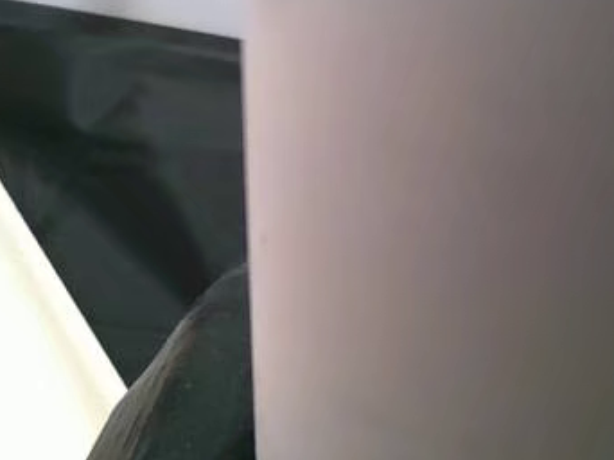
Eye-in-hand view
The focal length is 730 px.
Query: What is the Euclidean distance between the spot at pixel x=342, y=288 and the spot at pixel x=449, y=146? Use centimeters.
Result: 1.5
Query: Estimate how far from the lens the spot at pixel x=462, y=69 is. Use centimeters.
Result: 5.1
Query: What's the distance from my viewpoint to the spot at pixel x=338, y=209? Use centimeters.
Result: 5.9
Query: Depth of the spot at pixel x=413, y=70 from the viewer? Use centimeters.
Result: 5.3
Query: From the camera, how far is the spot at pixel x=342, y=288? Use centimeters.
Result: 6.1
